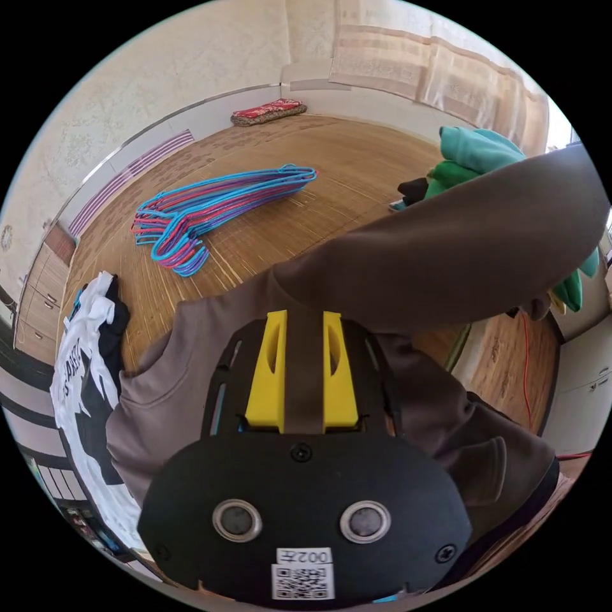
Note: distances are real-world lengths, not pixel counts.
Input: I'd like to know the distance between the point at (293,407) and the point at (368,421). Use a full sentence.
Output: The real-world distance between the point at (293,407) and the point at (368,421) is approximately 13.1 centimeters.
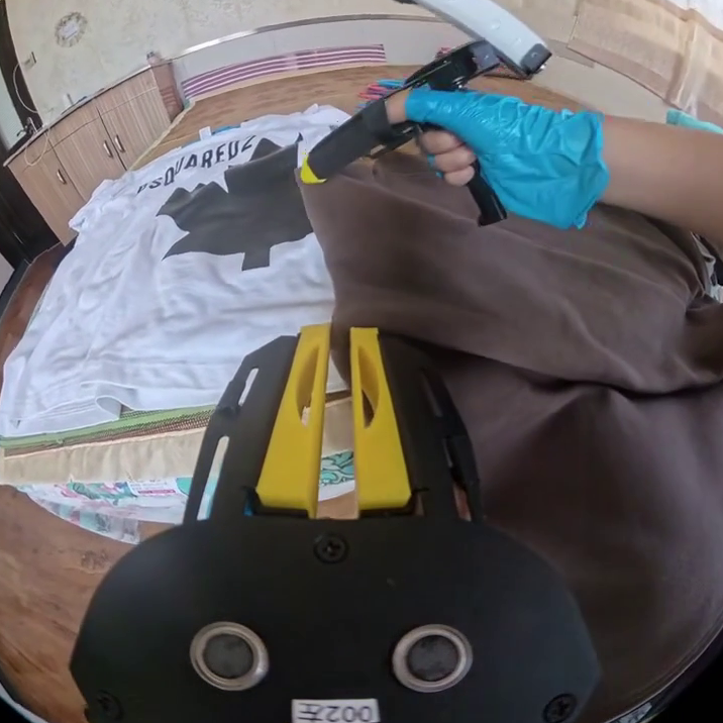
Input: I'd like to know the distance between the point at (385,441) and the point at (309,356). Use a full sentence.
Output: The real-world distance between the point at (385,441) and the point at (309,356) is approximately 4.3 centimeters.
